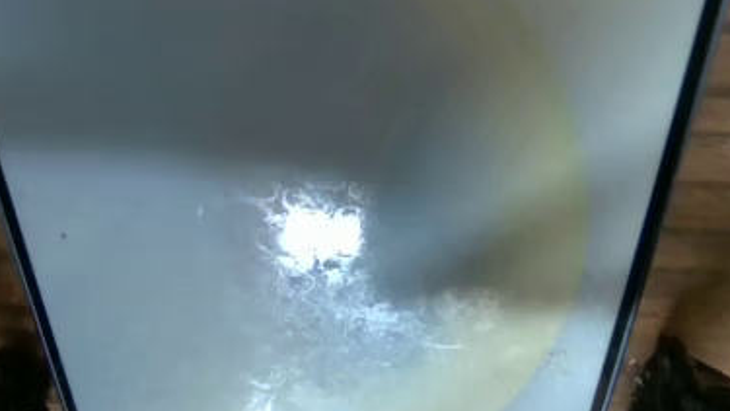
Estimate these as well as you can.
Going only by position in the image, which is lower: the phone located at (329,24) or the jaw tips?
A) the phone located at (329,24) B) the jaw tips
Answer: B) the jaw tips
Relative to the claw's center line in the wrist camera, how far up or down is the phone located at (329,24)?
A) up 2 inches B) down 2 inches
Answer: A) up 2 inches
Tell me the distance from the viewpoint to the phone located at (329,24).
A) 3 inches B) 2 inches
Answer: A) 3 inches
